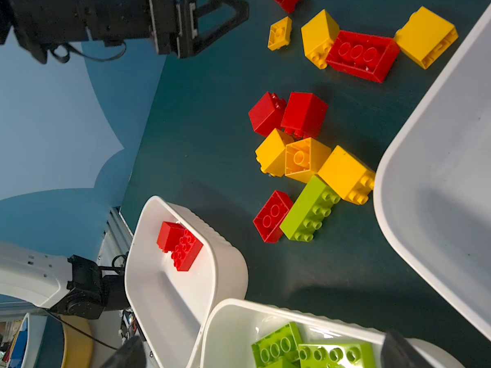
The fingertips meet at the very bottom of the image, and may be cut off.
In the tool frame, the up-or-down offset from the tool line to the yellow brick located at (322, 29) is four inches up.
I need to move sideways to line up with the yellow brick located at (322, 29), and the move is three inches right.
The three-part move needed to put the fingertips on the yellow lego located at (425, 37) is six inches right, four inches up and eight inches forward.
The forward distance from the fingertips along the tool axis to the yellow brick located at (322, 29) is eleven inches.
